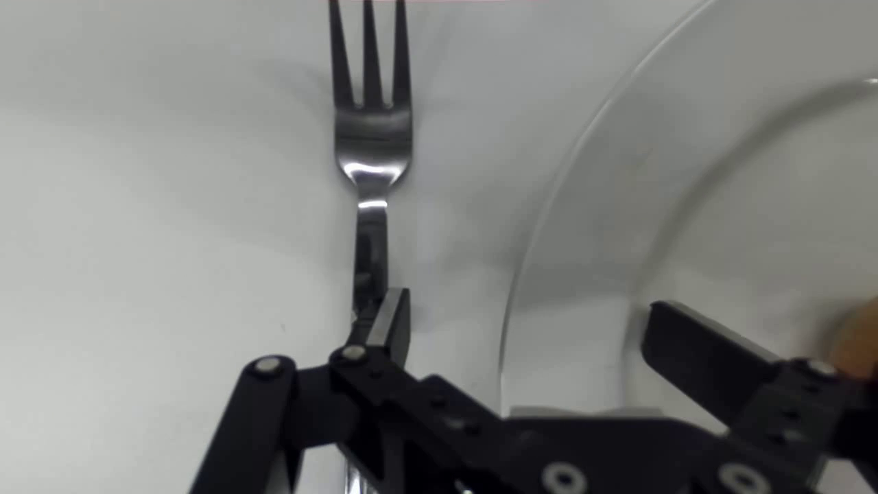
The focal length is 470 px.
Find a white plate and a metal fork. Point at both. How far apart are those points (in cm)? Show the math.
White plate: pixel (708, 210), depth ≈ 15.8 cm
Metal fork: pixel (373, 124), depth ≈ 15.0 cm
Difference in the image plane ≈ 11.5 cm
Depth difference = 15.8 - 15.0 = 0.8 cm
Total distance = sqrt(difference in the image plane^2 + depth difference^2) = sqrt(11.5^2 + 0.8^2) = 11.5 cm
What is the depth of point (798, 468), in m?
0.07
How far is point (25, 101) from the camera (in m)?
0.15
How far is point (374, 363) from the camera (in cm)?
11.1
